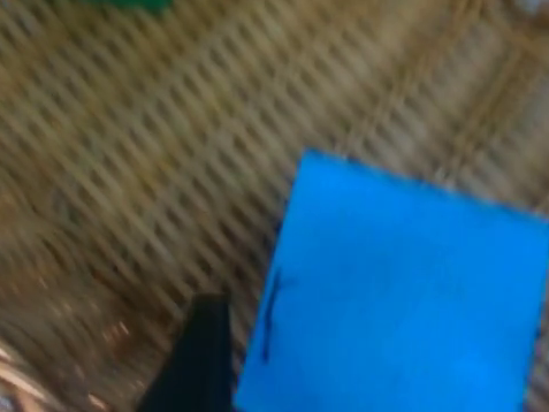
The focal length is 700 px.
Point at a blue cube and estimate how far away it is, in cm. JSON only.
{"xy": [398, 291], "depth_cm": 13.2}
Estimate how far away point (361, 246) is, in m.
0.14
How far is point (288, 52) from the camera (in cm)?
20.4
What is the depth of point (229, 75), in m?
0.20
